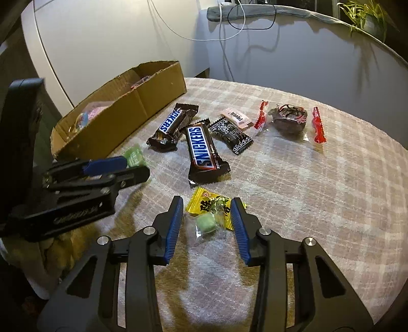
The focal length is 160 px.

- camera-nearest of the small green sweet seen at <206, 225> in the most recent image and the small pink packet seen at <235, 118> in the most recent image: The small green sweet
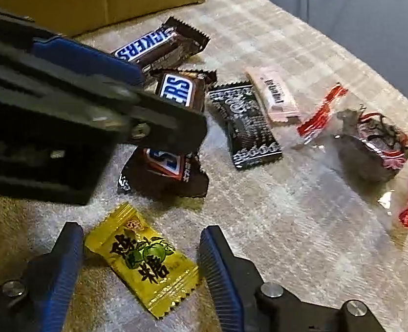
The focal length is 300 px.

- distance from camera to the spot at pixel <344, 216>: 146 millimetres
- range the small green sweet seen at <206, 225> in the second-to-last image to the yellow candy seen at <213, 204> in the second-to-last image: 20 millimetres
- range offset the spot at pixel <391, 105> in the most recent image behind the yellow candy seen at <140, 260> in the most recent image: 86 millimetres
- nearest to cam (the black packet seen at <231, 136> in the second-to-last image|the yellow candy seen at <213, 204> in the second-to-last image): The yellow candy
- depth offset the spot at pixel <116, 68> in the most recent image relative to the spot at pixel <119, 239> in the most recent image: 22 millimetres
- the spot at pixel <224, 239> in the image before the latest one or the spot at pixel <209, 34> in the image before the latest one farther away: The spot at pixel <209, 34> in the image before the latest one
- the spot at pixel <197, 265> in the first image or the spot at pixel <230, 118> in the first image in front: The spot at pixel <197, 265> in the first image
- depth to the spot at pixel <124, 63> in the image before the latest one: 354 millimetres
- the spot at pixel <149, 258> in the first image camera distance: 60 millimetres
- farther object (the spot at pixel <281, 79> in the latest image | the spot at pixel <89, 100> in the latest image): The spot at pixel <281, 79> in the latest image
